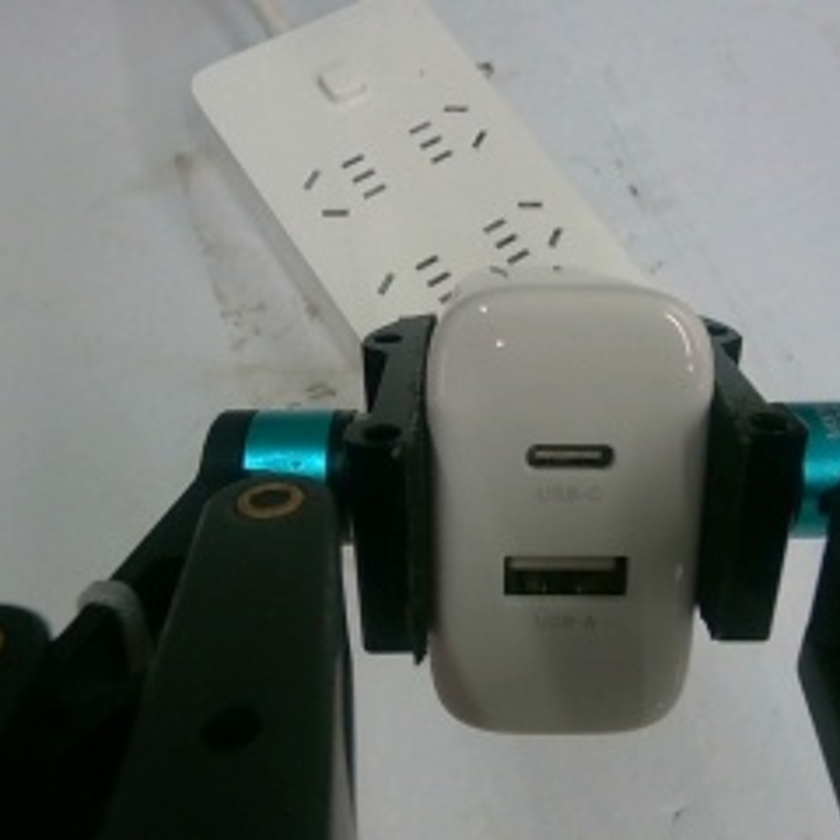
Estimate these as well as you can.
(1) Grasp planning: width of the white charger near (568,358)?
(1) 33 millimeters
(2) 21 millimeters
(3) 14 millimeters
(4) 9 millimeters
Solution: 1
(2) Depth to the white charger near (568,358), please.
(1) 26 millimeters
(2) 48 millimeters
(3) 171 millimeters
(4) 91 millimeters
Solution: 4
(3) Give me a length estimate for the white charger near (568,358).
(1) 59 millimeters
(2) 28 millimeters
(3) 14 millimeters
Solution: 1
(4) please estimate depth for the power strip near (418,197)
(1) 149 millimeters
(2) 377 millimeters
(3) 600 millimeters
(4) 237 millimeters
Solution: 4
